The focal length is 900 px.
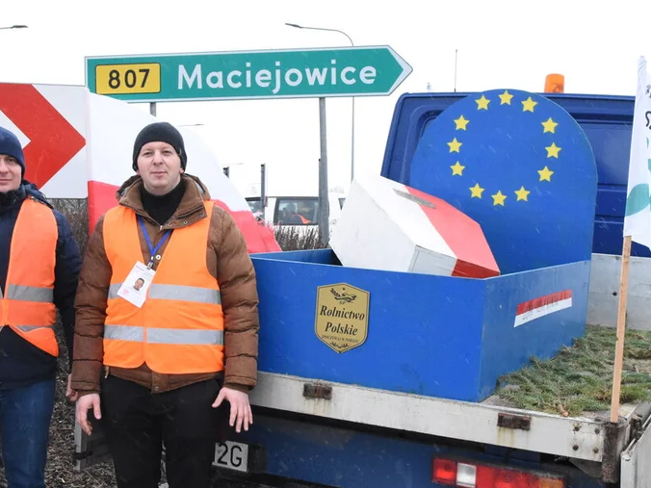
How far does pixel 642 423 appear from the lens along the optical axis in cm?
351

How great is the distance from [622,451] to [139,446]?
1.77 m

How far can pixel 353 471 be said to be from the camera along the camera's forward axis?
142 inches

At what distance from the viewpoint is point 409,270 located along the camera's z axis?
3633mm

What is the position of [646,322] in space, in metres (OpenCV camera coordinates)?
(1.91, 0.47, 5.45)

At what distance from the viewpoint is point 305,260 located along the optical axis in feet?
15.6

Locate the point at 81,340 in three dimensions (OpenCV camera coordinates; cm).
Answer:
(-94, 37, 343)

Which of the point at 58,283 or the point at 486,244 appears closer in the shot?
the point at 58,283

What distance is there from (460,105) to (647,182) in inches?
71.5

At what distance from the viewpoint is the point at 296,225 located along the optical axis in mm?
16555

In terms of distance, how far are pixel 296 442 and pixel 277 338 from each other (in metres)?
0.49

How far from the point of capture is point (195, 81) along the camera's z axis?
675 centimetres

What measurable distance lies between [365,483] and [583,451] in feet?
3.06

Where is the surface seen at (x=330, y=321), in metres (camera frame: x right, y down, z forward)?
(0.02, 0.29, 3.38)

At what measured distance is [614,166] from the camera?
580 cm

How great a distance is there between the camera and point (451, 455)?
3.37m

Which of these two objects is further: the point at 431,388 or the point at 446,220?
the point at 446,220

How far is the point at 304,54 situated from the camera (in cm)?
668

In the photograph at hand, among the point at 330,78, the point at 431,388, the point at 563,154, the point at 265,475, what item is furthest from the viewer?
the point at 330,78

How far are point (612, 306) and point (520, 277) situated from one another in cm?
201

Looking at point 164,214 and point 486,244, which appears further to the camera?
point 486,244

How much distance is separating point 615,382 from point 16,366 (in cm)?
218

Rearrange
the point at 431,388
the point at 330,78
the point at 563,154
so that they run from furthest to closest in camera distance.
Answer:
1. the point at 330,78
2. the point at 563,154
3. the point at 431,388
